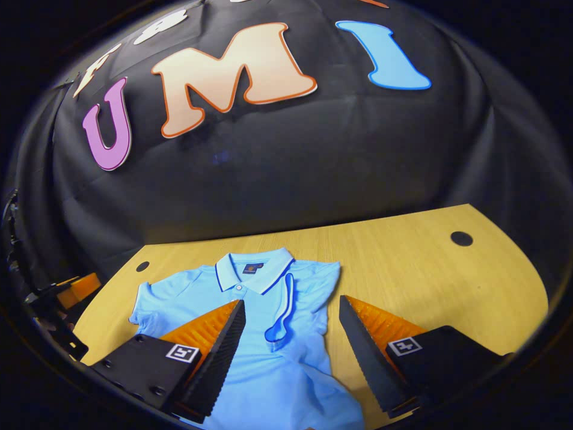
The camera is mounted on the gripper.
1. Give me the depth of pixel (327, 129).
34.8 cm
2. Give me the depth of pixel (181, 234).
51.2 cm
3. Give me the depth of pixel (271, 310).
27.1 cm
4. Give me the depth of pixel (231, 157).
38.7 cm
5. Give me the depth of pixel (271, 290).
31.2 cm
